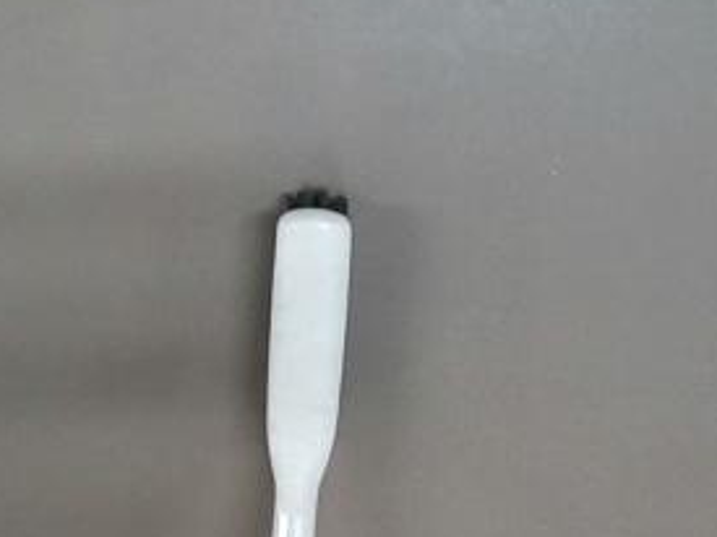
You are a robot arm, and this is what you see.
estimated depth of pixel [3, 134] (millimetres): 544
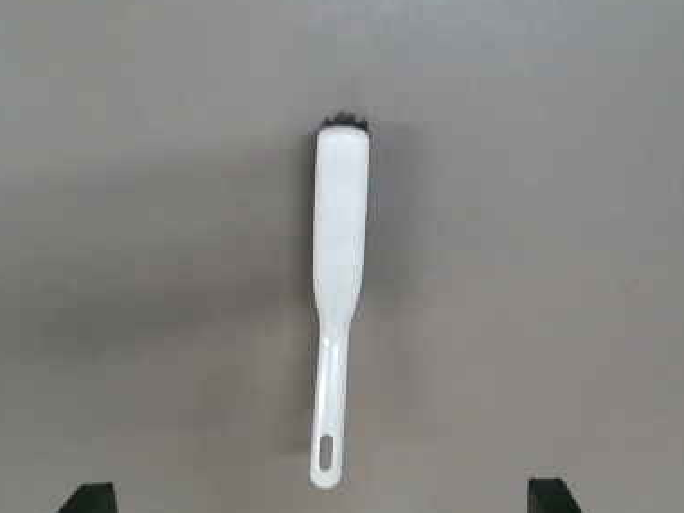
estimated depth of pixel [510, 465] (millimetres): 633
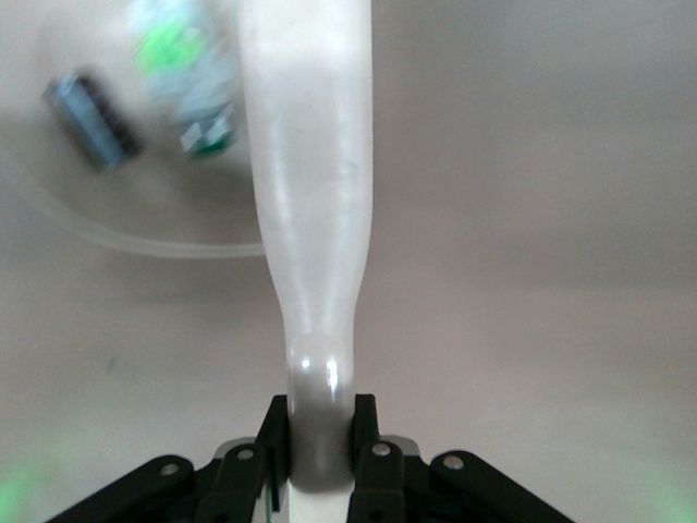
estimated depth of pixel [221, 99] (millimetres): 258
